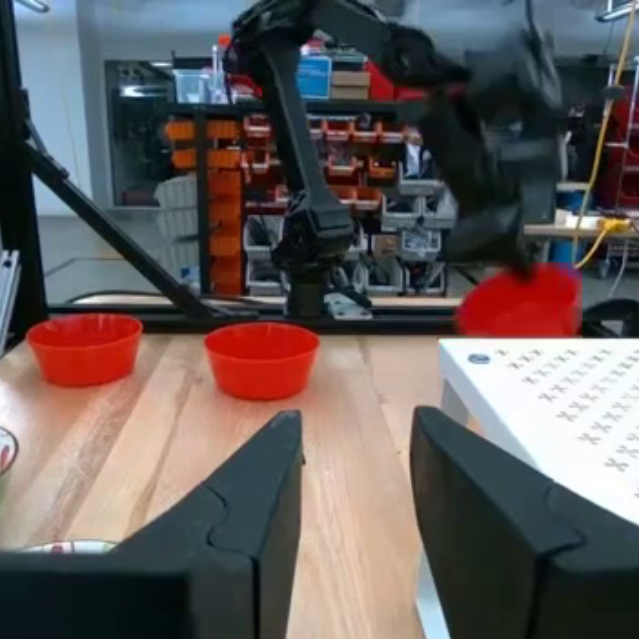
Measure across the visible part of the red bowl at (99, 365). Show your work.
Actual span ≈ 10.6 cm
Edge pixels: (33, 349), (137, 349)
Apparent span = 137 - 33 = 104 px
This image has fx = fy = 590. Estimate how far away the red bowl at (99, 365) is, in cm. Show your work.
Depth = focal length · actual span / apparent span = 590 · 10.6 / 104 = 60.1 cm
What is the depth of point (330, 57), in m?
2.499
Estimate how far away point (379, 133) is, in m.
2.537
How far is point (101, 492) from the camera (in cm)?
44.1
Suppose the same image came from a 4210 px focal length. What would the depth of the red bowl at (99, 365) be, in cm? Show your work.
Depth = focal length · actual span / apparent span = 4210 · 10.6 / 104 = 429.1 cm
